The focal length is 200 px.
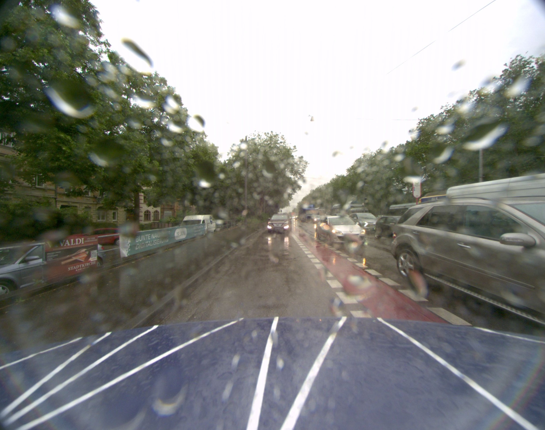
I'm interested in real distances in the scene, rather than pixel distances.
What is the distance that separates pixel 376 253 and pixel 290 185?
40.9 m

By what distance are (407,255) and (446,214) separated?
4.40 ft

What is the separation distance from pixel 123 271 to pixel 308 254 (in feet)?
20.5

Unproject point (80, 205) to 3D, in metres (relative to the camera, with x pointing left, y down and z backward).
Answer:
(26.03, -1.25, -27.81)

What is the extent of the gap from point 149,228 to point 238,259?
35135 mm

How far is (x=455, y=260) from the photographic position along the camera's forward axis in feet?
10.2

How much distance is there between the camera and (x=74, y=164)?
7900 mm

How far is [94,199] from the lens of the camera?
30.2m

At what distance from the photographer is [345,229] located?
373 inches

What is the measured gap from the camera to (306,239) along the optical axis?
13.3 metres

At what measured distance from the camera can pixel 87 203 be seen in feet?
95.0

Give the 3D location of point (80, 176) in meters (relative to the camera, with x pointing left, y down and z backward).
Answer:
(8.25, -1.66, -8.85)

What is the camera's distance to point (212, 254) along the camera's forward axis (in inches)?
320

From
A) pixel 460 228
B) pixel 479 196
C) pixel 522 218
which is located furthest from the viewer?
pixel 479 196

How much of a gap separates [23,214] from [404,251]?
24433 mm

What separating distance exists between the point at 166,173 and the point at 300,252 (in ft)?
56.1

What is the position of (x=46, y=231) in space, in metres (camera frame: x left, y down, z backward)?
(18.71, 1.39, -17.07)

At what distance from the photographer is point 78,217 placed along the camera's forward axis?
63.3 feet

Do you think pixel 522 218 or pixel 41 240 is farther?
pixel 41 240

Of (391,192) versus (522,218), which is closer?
(522,218)

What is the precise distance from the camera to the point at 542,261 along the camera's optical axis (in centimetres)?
215

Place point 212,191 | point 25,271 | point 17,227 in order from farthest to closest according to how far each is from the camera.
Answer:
point 212,191 > point 17,227 > point 25,271

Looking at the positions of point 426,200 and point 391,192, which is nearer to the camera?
point 426,200
